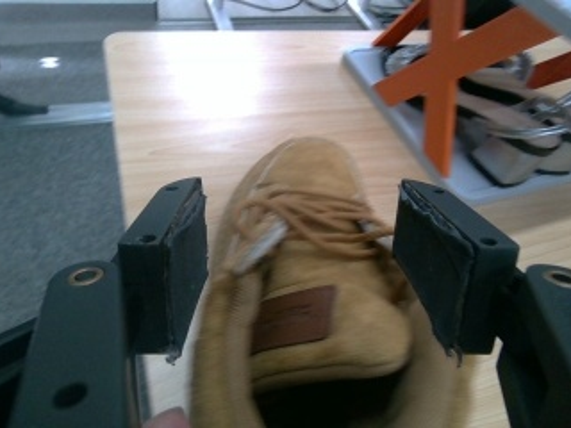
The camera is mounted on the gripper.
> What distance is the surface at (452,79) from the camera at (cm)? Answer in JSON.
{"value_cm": 34.5}
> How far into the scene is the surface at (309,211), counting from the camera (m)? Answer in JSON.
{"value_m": 0.208}
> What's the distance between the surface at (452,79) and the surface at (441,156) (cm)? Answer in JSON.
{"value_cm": 7.0}
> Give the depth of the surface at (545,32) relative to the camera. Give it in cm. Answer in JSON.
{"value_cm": 27.5}
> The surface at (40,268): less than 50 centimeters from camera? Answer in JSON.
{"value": false}
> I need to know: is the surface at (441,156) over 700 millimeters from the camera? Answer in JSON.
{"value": false}
